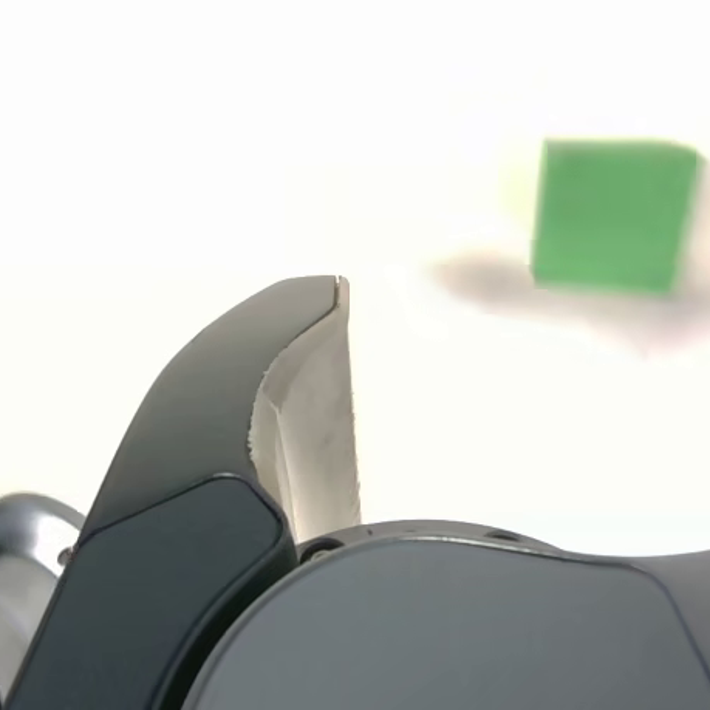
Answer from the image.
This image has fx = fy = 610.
Not the length, the width: how wide is the green cube at (616, 215)? No need to be exact. Reply in plain English.
About 2 inches across.
